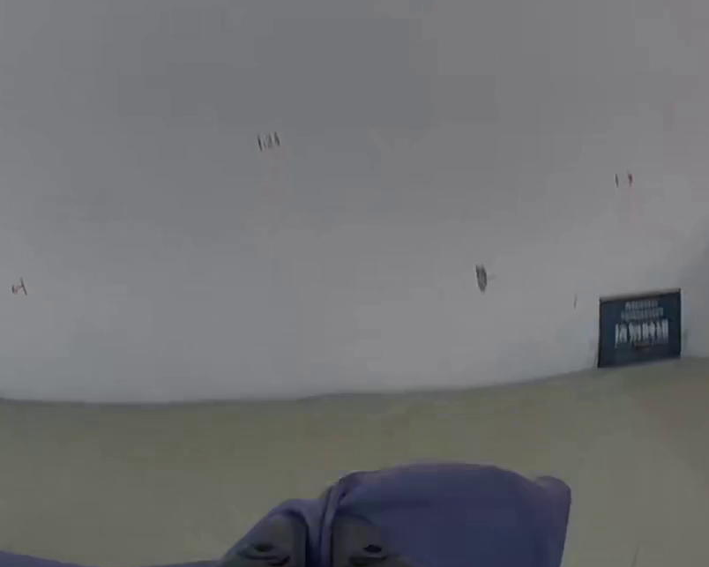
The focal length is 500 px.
### Estimate depth: the spot at pixel (340, 196). Tell me briefly.
Close to 84.3 cm.

### Estimate the camera's range to the spot at pixel (329, 243). Tell me briefly.
The depth is 86.7 cm.

### Ranking the spot at pixel (1, 243) and the spot at pixel (428, 134) by distance from the camera, which comes out farther? Tell me briefly.
the spot at pixel (1, 243)

